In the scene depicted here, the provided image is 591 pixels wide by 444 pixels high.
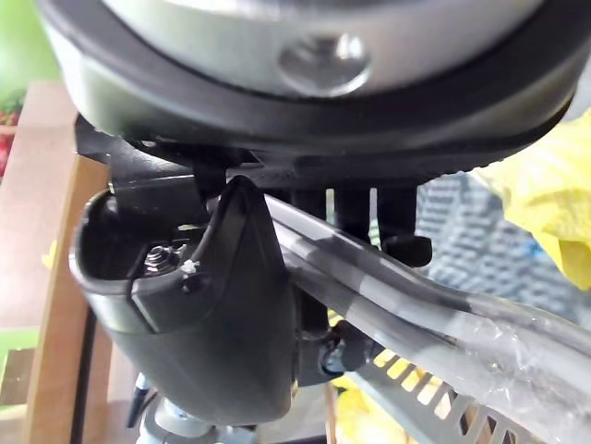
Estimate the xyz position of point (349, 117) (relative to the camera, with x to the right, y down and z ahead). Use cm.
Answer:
(0.9, -2.0, 5.2)

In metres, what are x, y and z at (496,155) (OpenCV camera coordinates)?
(0.045, -0.016, 0.065)

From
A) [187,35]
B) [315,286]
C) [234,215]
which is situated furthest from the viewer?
[315,286]

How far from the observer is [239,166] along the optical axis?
0.075 meters

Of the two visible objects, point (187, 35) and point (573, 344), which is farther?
point (573, 344)

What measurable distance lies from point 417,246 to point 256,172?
90mm

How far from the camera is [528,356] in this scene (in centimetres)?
6.7

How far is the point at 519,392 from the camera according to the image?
0.067m

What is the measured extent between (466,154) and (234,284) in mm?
59

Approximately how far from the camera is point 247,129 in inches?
2.05

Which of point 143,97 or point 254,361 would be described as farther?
point 254,361

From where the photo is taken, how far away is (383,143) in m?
0.055

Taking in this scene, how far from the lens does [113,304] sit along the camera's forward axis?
0.171 feet

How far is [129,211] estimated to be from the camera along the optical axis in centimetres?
6.3

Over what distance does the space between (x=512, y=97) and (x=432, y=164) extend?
0.065 feet

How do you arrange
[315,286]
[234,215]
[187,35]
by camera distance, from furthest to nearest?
[315,286] > [234,215] > [187,35]

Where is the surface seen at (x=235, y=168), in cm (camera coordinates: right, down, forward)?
(-1.8, -1.6, 7.6)

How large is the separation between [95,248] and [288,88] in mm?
53

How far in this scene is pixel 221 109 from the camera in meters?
0.049

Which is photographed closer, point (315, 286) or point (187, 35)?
point (187, 35)

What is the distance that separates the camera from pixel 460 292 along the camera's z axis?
3.13 inches

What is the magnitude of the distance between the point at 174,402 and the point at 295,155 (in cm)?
7.5

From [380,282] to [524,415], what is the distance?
1.80 inches
